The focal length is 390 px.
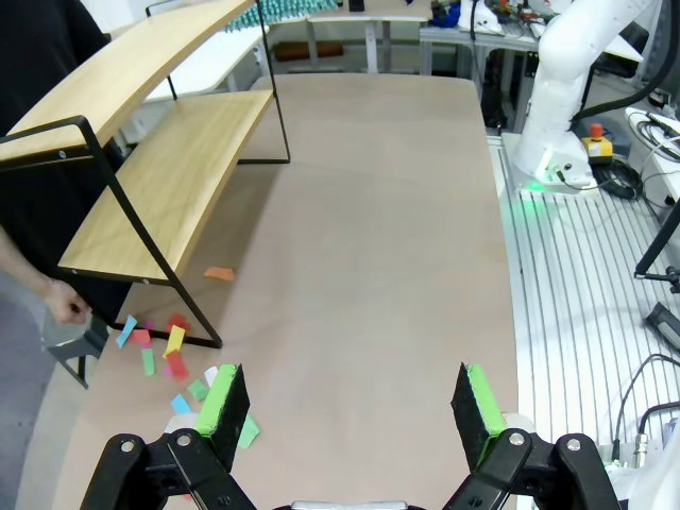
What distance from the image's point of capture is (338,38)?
3222 mm

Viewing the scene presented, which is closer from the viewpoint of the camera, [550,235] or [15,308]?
[550,235]

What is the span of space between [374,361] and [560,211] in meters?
0.62

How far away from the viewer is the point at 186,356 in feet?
1.63

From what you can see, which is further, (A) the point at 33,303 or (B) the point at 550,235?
(A) the point at 33,303

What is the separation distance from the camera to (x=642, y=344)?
0.58 meters

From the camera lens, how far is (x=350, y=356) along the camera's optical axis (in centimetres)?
48.5

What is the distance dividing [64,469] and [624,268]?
3.592 feet

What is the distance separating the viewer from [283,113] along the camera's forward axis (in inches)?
34.12

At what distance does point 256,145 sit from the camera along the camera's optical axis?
79.1 centimetres

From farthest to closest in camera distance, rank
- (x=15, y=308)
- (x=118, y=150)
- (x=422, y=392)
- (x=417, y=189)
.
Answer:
(x=15, y=308), (x=118, y=150), (x=417, y=189), (x=422, y=392)

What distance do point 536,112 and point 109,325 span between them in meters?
0.96

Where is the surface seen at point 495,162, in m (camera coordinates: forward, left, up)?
(0.907, -0.384, 0.254)

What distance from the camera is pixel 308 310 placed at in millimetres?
532

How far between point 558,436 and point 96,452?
2.265 ft

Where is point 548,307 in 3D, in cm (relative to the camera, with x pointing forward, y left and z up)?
(65.6, -38.5, -8.6)

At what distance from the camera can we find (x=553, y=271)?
70.3 centimetres

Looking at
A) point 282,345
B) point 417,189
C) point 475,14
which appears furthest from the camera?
point 475,14

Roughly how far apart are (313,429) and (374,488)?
10.0 cm

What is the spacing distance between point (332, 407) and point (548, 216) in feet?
2.15

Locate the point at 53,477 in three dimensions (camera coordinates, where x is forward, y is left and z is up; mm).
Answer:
(1125, 1260, -934)

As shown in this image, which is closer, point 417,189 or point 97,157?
point 97,157

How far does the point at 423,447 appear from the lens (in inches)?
15.92
